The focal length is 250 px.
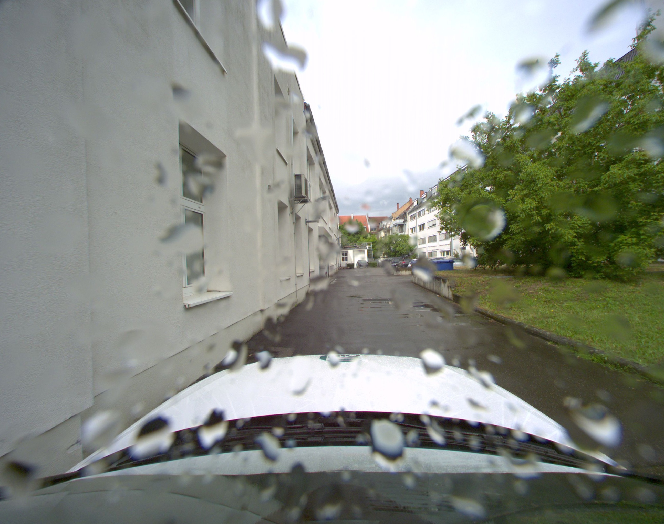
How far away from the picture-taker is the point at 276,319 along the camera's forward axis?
618 centimetres

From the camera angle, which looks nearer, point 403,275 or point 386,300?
point 386,300

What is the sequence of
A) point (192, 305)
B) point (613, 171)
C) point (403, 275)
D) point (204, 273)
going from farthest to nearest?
point (403, 275) → point (613, 171) → point (204, 273) → point (192, 305)

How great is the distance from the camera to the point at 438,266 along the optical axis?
15.6 meters

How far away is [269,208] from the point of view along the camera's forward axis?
5954mm

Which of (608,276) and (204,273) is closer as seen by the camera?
(204,273)

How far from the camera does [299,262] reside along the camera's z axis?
10.1 metres

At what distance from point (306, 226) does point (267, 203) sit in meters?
5.44

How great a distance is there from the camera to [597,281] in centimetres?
755

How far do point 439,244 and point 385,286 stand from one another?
36.3 m

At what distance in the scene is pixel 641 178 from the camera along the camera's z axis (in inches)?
288

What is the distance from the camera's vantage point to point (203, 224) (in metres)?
4.12

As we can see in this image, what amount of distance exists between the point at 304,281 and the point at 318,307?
222cm

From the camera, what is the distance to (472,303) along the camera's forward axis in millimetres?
7902

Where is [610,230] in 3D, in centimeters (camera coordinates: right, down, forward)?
(911, -97, 825)

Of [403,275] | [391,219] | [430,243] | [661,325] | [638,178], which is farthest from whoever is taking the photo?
[391,219]

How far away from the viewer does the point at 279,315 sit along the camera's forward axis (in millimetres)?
6804

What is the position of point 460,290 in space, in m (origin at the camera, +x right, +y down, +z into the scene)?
(4.48, 1.07, 8.99)

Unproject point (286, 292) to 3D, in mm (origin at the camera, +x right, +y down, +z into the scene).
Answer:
(-1541, 968, 7583)

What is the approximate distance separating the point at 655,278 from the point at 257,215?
1146cm

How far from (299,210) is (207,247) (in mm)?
6135

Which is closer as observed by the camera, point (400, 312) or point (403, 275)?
point (400, 312)

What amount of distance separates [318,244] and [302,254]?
5.92 meters
